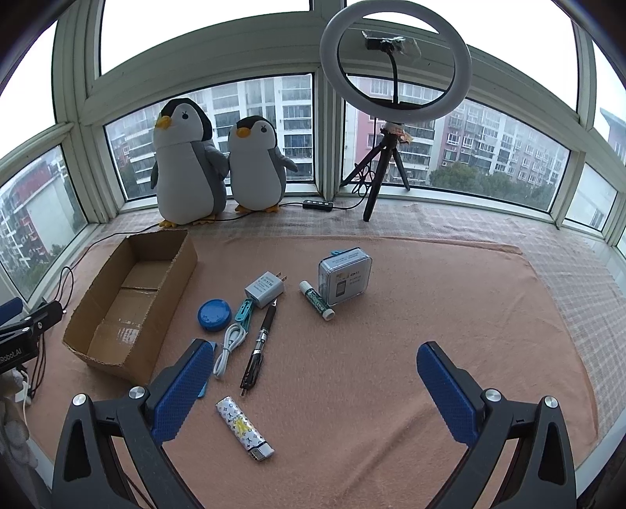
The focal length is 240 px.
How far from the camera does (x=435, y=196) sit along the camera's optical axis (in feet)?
1.94

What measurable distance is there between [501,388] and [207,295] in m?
0.46

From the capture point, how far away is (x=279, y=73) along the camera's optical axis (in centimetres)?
39.5

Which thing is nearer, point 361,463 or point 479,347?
point 361,463

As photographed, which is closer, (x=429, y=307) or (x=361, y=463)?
(x=361, y=463)

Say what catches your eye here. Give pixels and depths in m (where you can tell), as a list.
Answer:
- black pen (260, 345): 0.289 m
- tripod (393, 71)
- lip balm stick (317, 305): 0.328 m
- teal clip (243, 311): 0.310 m
- white charger (264, 290): 0.336 m
- blue round lid (213, 315): 0.313 m

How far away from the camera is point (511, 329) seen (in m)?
0.29

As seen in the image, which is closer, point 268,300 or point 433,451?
point 433,451

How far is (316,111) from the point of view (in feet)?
1.49

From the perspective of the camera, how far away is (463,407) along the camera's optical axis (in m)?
0.06

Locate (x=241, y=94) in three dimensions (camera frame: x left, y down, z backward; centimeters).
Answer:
(17.1, -41.5, -43.7)

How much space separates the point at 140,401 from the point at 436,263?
1.495ft

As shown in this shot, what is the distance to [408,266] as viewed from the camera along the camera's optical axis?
403 mm

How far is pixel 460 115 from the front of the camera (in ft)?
1.49

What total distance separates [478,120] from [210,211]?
74.7 cm

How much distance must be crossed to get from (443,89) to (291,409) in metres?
0.68

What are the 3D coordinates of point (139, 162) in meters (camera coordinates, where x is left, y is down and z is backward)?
(0.535, -0.333, -0.538)

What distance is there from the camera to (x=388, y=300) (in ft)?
1.15
